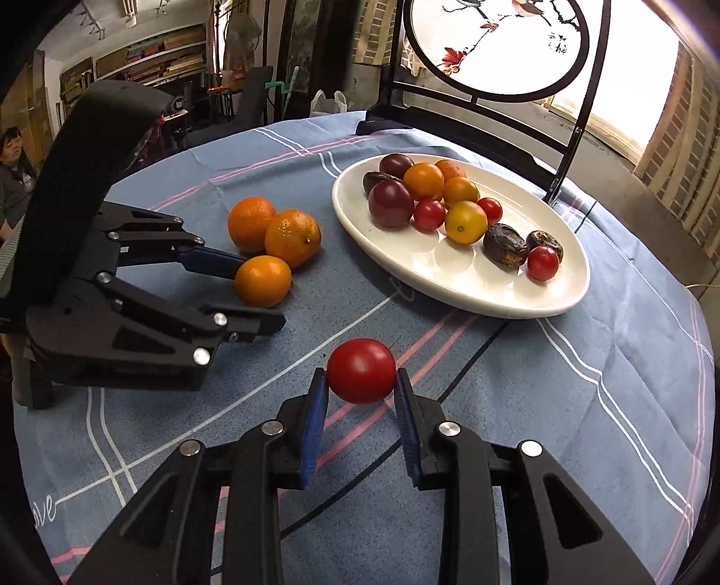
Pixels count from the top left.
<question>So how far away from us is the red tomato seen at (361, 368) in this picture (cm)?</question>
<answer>The depth of the red tomato seen at (361, 368) is 10.9 cm.</answer>
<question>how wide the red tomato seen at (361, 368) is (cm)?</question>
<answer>Measured across, the red tomato seen at (361, 368) comes to 2.9 cm.</answer>
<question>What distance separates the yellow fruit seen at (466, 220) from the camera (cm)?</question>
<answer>The yellow fruit seen at (466, 220) has a depth from the camera of 20.7 cm.</answer>
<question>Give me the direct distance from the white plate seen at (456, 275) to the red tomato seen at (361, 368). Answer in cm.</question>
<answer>The straight-line distance between the white plate seen at (456, 275) and the red tomato seen at (361, 368) is 13.1 cm.</answer>
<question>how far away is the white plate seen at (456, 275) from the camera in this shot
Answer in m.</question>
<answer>The distance from the camera to the white plate seen at (456, 275) is 0.206 m.</answer>
